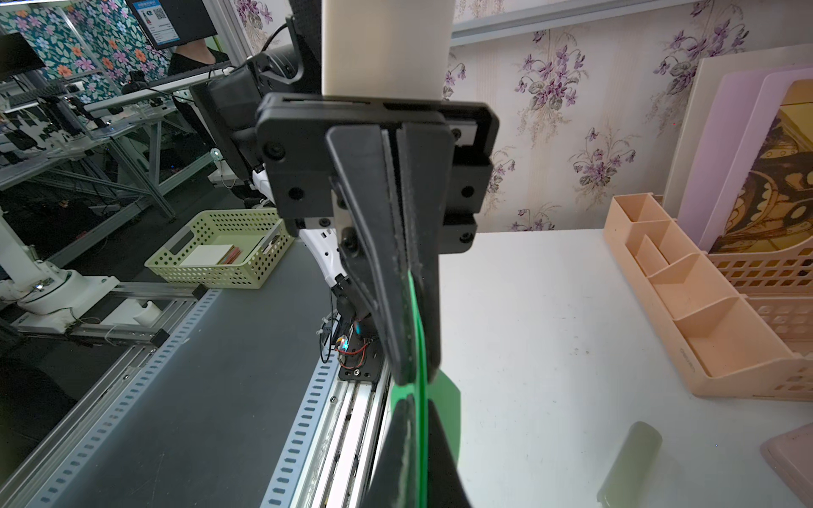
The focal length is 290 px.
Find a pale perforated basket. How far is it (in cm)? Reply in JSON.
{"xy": [252, 230], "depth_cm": 81.6}
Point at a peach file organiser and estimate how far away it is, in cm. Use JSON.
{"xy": [732, 358], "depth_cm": 38.7}
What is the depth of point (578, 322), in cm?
48.6
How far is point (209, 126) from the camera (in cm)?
37.1
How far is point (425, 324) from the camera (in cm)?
8.2
